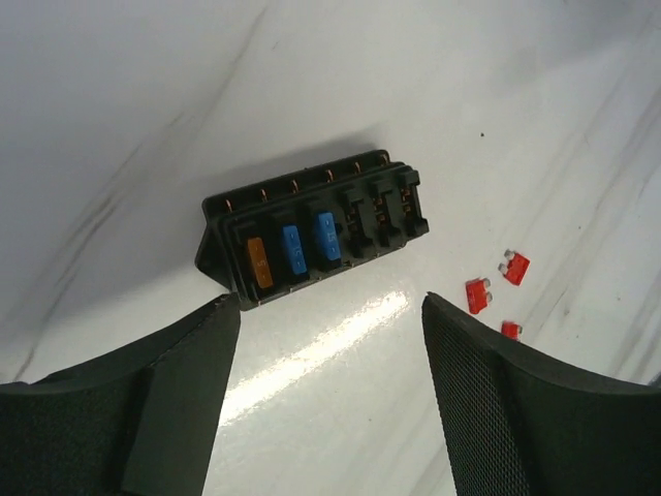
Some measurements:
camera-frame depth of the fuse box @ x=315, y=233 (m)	0.168
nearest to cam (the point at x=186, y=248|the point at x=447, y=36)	point at x=186, y=248
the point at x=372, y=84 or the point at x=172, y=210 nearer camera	point at x=172, y=210
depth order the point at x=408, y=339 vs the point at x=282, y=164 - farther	point at x=408, y=339
